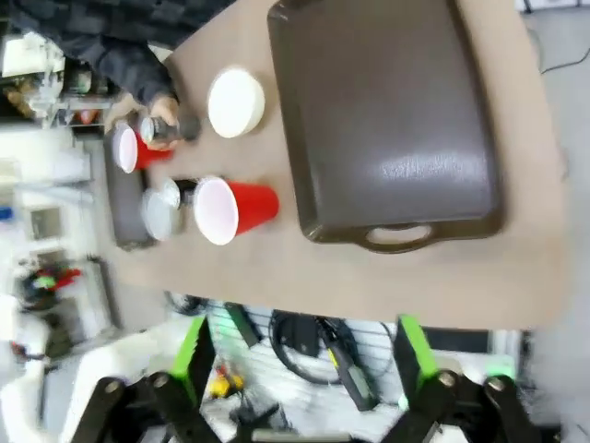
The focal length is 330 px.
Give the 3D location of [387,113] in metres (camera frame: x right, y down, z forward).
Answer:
(0.112, -0.147, 0.400)

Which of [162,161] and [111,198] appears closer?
[162,161]

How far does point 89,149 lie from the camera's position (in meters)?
3.048

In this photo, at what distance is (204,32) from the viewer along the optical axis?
597mm

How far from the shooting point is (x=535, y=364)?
1.041 meters

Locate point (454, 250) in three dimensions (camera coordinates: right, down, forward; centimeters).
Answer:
(18.9, 2.6, 38.1)

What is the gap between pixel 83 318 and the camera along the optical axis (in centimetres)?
353.4

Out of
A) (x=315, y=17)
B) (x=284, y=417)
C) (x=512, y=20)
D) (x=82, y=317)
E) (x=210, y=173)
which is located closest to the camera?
(x=512, y=20)

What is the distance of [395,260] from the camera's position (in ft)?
1.420

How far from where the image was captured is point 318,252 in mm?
509

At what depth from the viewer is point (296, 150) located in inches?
18.84

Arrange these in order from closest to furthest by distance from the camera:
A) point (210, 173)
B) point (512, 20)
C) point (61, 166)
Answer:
point (512, 20) → point (210, 173) → point (61, 166)

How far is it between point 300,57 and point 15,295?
0.991 m

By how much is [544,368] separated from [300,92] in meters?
1.366

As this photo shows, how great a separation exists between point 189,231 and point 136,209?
265 mm

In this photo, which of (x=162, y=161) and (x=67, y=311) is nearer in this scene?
(x=162, y=161)

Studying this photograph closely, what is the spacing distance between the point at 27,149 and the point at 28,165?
0.165m

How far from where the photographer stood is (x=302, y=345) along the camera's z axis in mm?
750

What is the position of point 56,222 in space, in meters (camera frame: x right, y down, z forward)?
(-2.670, -0.068, 3.004)

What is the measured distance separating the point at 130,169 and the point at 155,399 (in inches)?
25.83

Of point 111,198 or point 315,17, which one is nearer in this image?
point 315,17

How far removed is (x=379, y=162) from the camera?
1.380ft

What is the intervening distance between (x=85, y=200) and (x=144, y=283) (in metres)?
3.054
